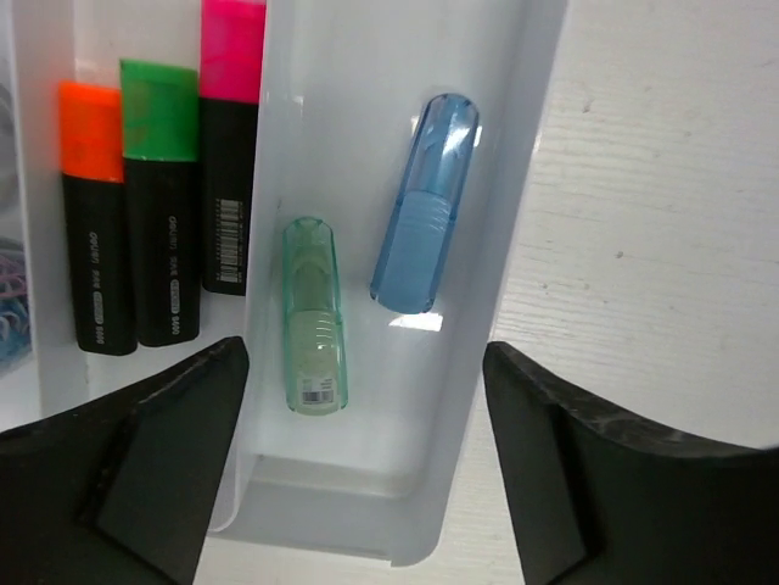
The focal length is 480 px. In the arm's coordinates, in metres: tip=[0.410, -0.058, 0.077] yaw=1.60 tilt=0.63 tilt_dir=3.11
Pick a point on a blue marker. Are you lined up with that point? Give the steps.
Blue marker: pixel (409, 268)
Spot straight below the gripper: (363, 300)
Error right in the image ~ 0.018 m
Error up in the image ~ 0.016 m
Image right, in the arm's axes = (cos(yaw), sin(yaw)) = (cos(1.60), sin(1.60)) = (-0.029, 1.000)
Image up, in the arm's axes = (-sin(yaw), cos(yaw)) = (-1.000, -0.029)
Move = error right * image right + error up * image up = 0.018 * (-0.029, 1.000) + 0.016 * (-1.000, -0.029) = (-0.017, 0.018) m
Goal = tip + move = (0.410, -0.058) + (-0.017, 0.018) = (0.393, -0.040) m
Distance to move = sqrt((-0.017)**2 + 0.018**2) = 0.025 m
Lined up (within 0.02 m)? 0.025 >= 0.02, so no
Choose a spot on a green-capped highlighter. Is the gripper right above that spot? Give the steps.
Green-capped highlighter: pixel (314, 352)
Spot straight below the gripper: (363, 300)
Error right in the image ~ -0.021 m
Error up in the image ~ -0.018 m
Image right, in the arm's axes = (cos(yaw), sin(yaw)) = (cos(1.60), sin(1.60)) = (-0.029, 1.000)
Image up, in the arm's axes = (-sin(yaw), cos(yaw)) = (-1.000, -0.029)
Move = error right * image right + error up * image up = -0.021 * (-0.029, 1.000) + (-0.018) * (-1.000, -0.029) = (0.019, -0.020) m
Goal = tip + move = (0.410, -0.058) + (0.019, -0.020) = (0.429, -0.078) m
Distance to move = sqrt(0.019**2 + (-0.020)**2) = 0.028 m
Lined up (within 0.02 m)? 0.028 >= 0.02, so no
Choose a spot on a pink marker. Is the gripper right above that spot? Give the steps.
Pink marker: pixel (234, 23)
Spot straight below the gripper: (363, 300)
Error right in the image ~ -0.042 m
Error up in the image ~ 0.102 m
Image right, in the arm's axes = (cos(yaw), sin(yaw)) = (cos(1.60), sin(1.60)) = (-0.029, 1.000)
Image up, in the arm's axes = (-sin(yaw), cos(yaw)) = (-1.000, -0.029)
Move = error right * image right + error up * image up = -0.042 * (-0.029, 1.000) + 0.102 * (-1.000, -0.029) = (-0.101, -0.045) m
Goal = tip + move = (0.410, -0.058) + (-0.101, -0.045) = (0.309, -0.103) m
Distance to move = sqrt((-0.101)**2 + (-0.045)**2) = 0.111 m
Lined up (within 0.02 m)? 0.111 >= 0.02, so no
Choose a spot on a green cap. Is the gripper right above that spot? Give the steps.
Green cap: pixel (158, 92)
Spot straight below the gripper: (363, 300)
Error right in the image ~ -0.070 m
Error up in the image ~ 0.081 m
Image right, in the arm's axes = (cos(yaw), sin(yaw)) = (cos(1.60), sin(1.60)) = (-0.029, 1.000)
Image up, in the arm's axes = (-sin(yaw), cos(yaw)) = (-1.000, -0.029)
Move = error right * image right + error up * image up = -0.070 * (-0.029, 1.000) + 0.081 * (-1.000, -0.029) = (-0.079, -0.072) m
Goal = tip + move = (0.410, -0.058) + (-0.079, -0.072) = (0.331, -0.130) m
Distance to move = sqrt((-0.079)**2 + (-0.072)**2) = 0.107 m
Lined up (within 0.02 m)? 0.107 >= 0.02, so no
